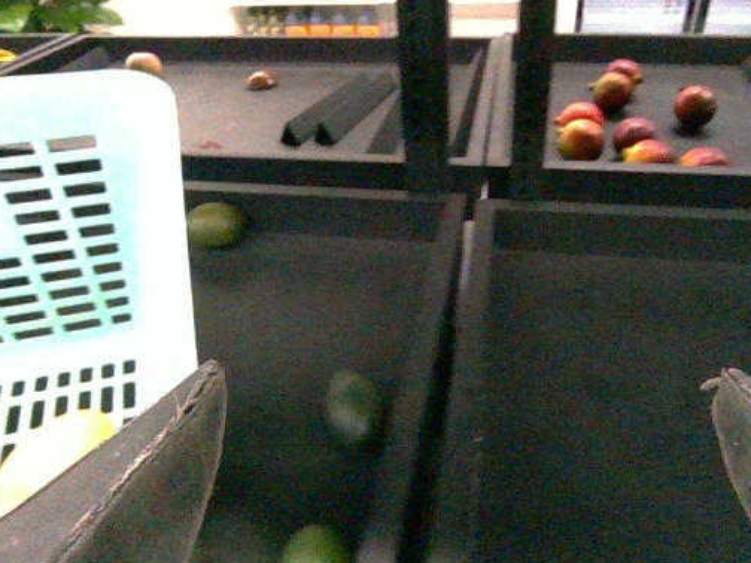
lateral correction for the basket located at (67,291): Left 9.3 in.
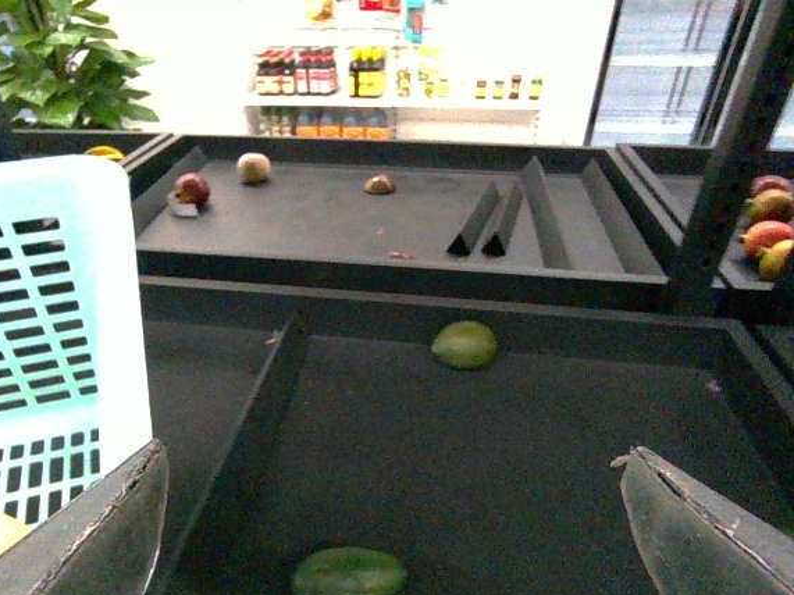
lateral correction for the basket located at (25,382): Left 9.4 in.
